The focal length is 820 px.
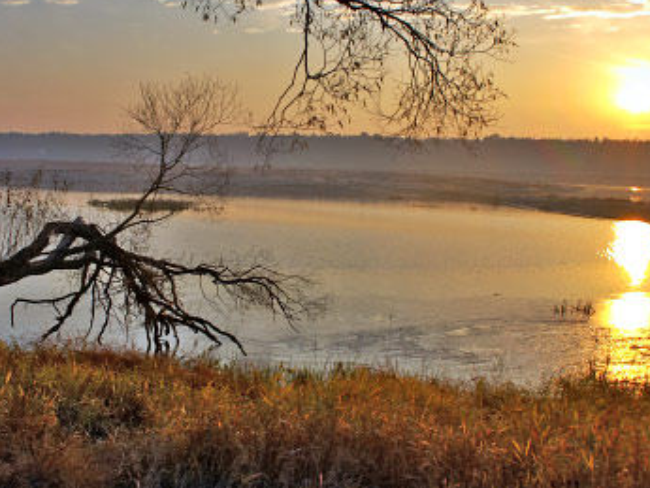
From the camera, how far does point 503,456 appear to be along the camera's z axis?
5.32 meters

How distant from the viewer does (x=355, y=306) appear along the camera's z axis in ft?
52.7

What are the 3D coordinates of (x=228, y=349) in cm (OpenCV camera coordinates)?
(-150, 163, 1274)

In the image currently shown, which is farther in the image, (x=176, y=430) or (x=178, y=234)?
(x=178, y=234)

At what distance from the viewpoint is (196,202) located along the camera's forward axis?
477 inches

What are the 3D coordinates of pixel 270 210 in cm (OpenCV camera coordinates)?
(-203, -126, 3025)

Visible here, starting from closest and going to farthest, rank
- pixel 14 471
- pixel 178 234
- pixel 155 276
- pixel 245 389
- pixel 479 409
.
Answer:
1. pixel 14 471
2. pixel 479 409
3. pixel 245 389
4. pixel 155 276
5. pixel 178 234

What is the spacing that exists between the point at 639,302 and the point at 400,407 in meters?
11.5

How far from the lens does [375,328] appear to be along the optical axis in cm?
1448

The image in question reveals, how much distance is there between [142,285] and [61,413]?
166 inches

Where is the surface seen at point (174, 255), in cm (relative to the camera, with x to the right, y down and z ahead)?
(-275, 21, 1484)

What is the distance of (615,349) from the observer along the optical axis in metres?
12.7

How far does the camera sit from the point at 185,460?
5492mm

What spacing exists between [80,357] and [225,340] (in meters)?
4.13

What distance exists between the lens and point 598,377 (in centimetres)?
962

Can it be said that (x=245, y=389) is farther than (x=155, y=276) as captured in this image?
No

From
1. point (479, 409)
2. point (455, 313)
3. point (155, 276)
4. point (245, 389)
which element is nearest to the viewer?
point (479, 409)

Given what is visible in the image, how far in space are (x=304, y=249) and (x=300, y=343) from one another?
7.97 meters

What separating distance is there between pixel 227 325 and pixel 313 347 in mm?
2462

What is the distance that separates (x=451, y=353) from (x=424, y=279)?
6.07 meters

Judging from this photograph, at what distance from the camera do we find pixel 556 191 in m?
45.1

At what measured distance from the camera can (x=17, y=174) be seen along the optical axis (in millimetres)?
12895
